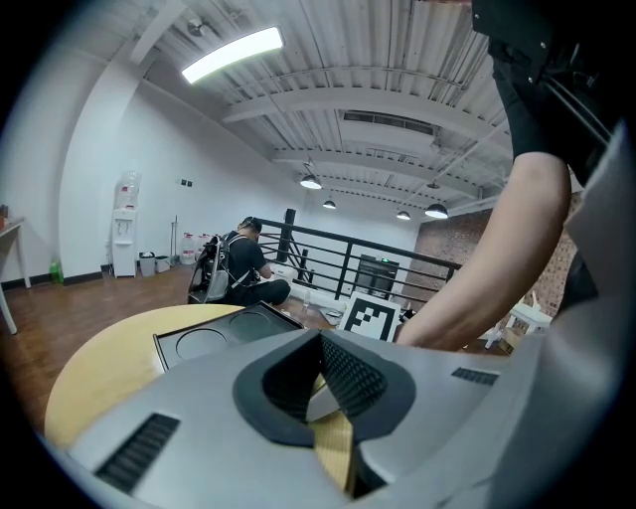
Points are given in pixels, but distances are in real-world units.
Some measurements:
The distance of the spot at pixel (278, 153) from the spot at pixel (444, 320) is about 6.58 m.
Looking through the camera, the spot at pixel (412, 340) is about 0.15 m away.
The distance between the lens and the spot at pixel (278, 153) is 5.21 m.
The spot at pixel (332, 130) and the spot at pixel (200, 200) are 4.21 m apart.
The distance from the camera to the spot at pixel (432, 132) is 2.48 m.
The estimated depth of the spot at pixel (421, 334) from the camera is 0.15 m.
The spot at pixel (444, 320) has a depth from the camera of 0.14 m.
